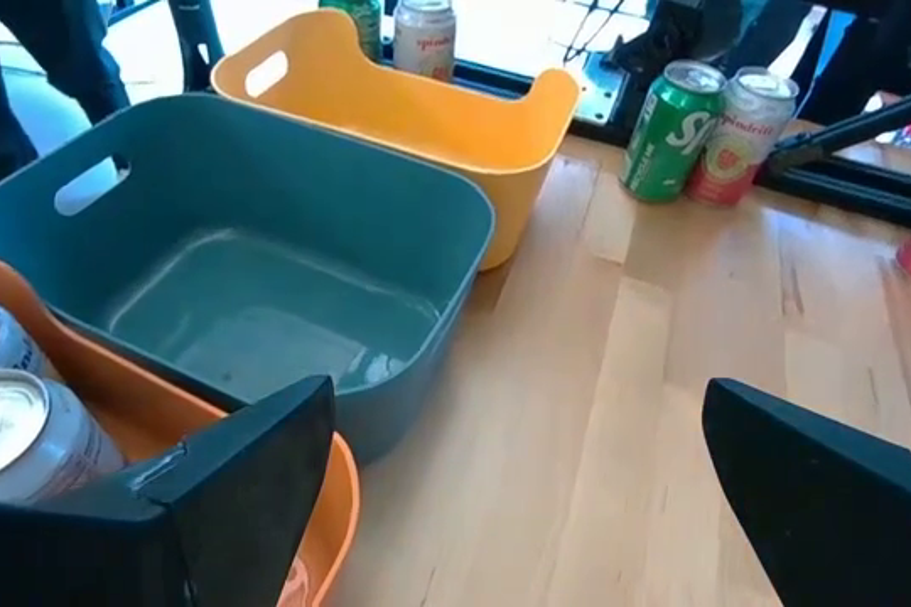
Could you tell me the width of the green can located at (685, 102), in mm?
It measures about 62 mm.
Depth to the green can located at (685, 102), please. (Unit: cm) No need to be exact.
Around 48 cm.
